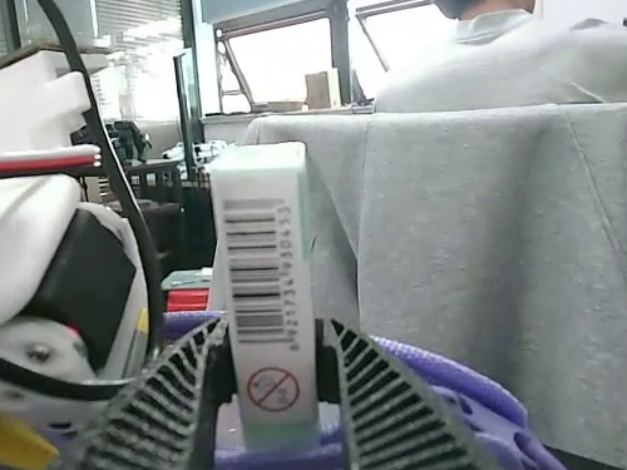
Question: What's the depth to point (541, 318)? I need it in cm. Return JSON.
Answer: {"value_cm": 51.8}

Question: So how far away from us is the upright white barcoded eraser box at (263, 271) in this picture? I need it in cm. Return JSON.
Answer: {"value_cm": 11.4}

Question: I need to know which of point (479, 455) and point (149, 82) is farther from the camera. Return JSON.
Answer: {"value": "point (149, 82)"}

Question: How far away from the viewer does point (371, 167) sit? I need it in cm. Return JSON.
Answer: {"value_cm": 57.2}

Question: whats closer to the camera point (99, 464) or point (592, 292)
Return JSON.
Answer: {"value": "point (99, 464)"}

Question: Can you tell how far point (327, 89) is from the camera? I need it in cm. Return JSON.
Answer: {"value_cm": 229.6}

